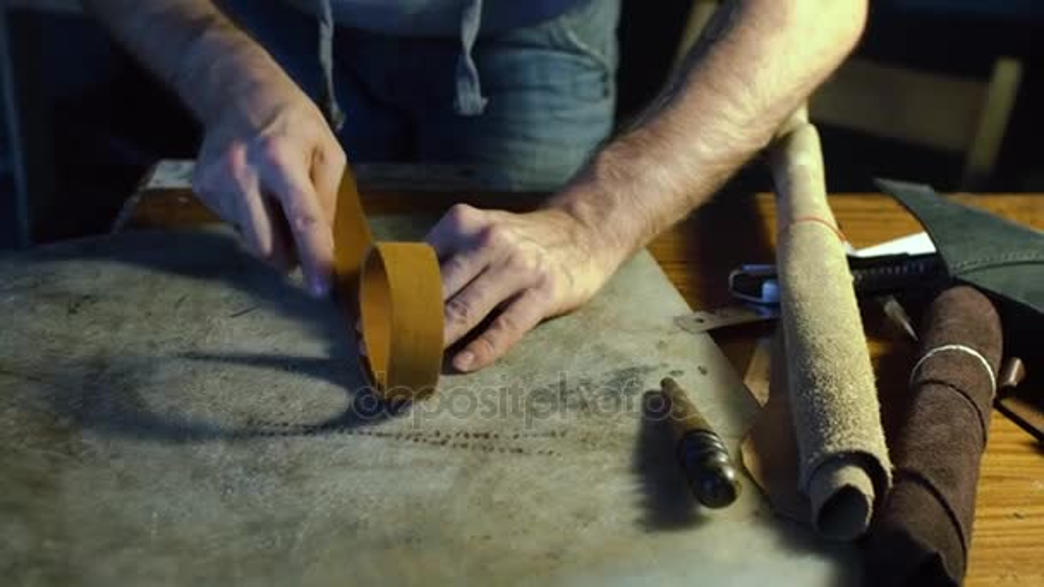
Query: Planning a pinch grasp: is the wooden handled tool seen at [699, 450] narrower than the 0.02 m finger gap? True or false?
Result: False.
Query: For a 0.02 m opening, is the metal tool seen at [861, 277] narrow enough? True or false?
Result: False.
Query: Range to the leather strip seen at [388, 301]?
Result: About 1.4 m.
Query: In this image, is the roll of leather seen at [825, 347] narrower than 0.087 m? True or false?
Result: True.
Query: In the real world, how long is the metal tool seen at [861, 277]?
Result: About 0.2 m.
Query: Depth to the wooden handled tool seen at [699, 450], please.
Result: About 1.2 m.
